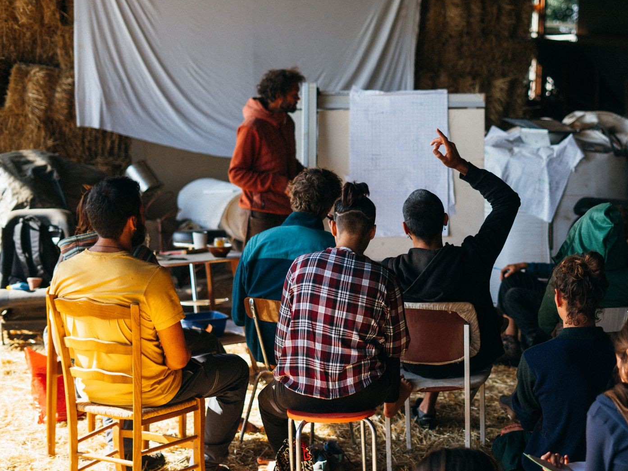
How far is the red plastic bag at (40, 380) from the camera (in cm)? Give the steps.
Edge pixels: (29, 347), (43, 423)
Physical span ≈ 37.1 cm
Apparent span = √((43 - 29)² + (423 - 347)²) = 77 px
Focal length ≈ 760 px
Distance = focal length · physical span / apparent span = 760 · 37.1 / 77 = 366.2 cm
